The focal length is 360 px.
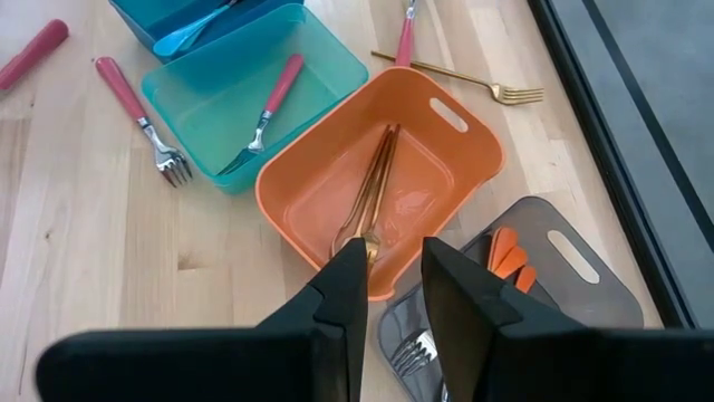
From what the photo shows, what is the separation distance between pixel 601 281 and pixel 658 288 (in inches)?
5.08

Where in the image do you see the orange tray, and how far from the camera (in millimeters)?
(334, 145), 360 millimeters

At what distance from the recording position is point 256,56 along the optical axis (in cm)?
39.8

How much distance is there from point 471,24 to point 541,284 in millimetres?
353

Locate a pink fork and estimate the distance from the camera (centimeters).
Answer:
(268,106), 38.0 centimeters

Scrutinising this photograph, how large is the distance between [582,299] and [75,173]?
0.50m

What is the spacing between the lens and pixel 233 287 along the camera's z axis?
1.080 ft

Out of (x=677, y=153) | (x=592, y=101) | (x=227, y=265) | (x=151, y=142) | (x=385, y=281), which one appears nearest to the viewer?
(x=385, y=281)

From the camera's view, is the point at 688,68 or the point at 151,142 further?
the point at 688,68

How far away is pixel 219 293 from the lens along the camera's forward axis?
32.6 centimetres

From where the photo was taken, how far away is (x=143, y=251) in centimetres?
32.9

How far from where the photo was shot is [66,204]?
0.34 m

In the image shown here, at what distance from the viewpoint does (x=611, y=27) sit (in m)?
1.89

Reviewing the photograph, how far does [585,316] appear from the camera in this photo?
0.33m

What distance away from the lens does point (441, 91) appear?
1.135 ft

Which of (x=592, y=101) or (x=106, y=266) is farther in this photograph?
(x=592, y=101)

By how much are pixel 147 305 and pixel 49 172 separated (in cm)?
16.6

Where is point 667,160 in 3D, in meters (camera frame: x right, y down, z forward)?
(1.372, -0.175, 1.575)

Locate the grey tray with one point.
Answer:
(558,284)

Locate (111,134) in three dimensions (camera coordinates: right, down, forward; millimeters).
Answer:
(-250, -67, 366)
